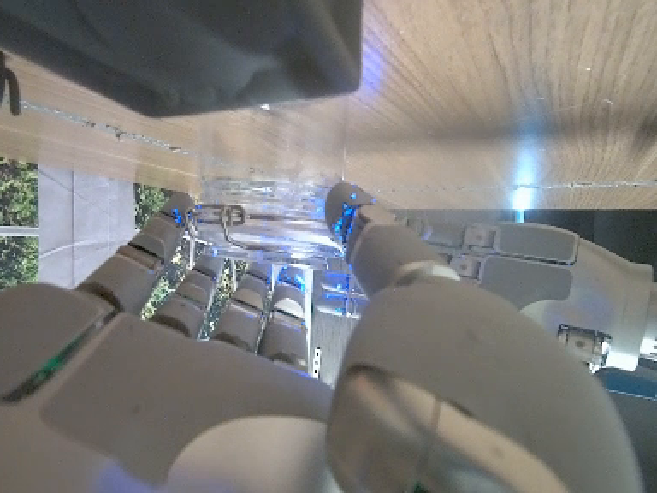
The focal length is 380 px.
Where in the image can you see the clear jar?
(259,225)

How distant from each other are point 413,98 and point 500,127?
79 millimetres

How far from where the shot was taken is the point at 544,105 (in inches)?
9.00

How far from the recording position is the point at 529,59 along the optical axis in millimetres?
173

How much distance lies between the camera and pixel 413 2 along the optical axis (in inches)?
5.17

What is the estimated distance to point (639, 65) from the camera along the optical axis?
0.593 ft

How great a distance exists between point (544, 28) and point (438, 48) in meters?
0.034

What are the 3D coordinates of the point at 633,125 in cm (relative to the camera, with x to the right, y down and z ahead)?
(17.3, -6.4, 26.2)

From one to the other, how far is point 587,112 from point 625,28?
93mm

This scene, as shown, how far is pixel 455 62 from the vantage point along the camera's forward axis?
17.4 cm

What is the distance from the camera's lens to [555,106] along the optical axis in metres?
0.228

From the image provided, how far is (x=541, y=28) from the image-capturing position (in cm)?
15.0

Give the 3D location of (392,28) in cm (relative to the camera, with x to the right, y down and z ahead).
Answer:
(2.1, -7.3, 14.6)

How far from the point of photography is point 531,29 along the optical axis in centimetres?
15.1
